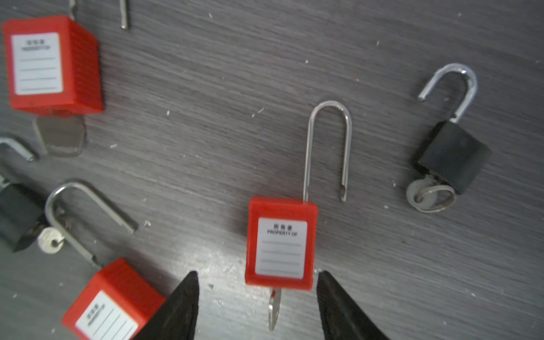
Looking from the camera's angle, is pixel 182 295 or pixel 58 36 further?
pixel 58 36

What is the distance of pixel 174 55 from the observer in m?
0.122

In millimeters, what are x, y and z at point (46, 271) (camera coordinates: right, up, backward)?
(-150, -66, -134)

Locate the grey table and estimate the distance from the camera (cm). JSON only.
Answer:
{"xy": [205, 88], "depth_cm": 12.3}

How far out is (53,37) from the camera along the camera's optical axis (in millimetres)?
103

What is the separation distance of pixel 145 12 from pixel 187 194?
0.112 m

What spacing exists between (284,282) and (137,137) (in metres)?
0.125

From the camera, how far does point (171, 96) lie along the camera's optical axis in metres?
0.124

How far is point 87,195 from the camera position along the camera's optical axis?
130mm

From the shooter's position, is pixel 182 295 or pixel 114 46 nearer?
pixel 182 295

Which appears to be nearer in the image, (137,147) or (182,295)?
(182,295)

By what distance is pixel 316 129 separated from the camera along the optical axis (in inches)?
4.80

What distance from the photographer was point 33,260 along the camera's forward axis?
0.134m

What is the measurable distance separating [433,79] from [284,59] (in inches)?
3.50

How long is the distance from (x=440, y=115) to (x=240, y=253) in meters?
0.151

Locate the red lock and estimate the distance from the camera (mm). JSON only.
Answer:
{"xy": [281, 244], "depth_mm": 106}

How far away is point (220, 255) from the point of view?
0.422ft

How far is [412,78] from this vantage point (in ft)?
0.387

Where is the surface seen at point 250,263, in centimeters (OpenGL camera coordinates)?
(-0.5, -4.8, -10.7)
